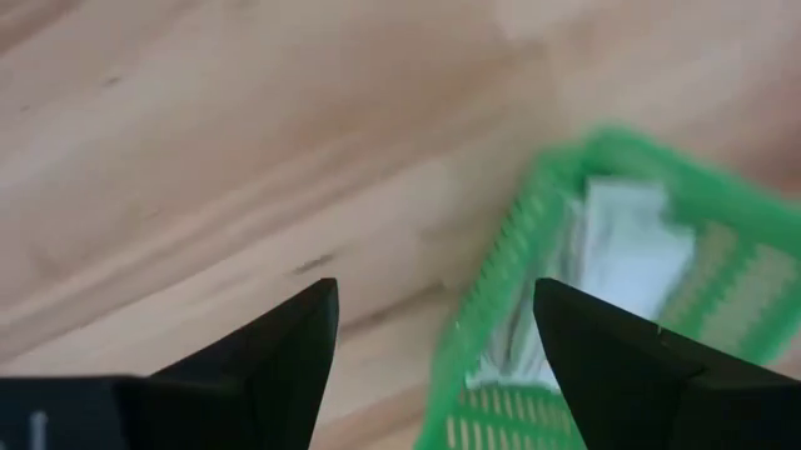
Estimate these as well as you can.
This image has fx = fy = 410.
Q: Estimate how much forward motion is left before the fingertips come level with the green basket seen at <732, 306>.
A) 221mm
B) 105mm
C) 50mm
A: C
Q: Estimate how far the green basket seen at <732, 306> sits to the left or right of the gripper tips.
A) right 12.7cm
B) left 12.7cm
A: A
